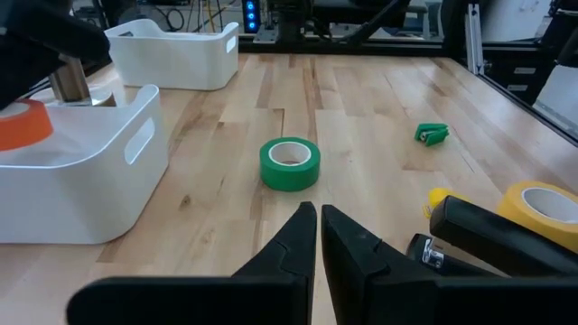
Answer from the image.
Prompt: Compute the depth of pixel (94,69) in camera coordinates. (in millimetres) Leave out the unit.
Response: 542

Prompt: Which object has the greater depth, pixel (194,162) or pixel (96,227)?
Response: pixel (194,162)

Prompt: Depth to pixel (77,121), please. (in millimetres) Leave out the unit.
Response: 299

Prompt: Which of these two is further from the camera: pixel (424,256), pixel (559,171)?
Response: pixel (559,171)

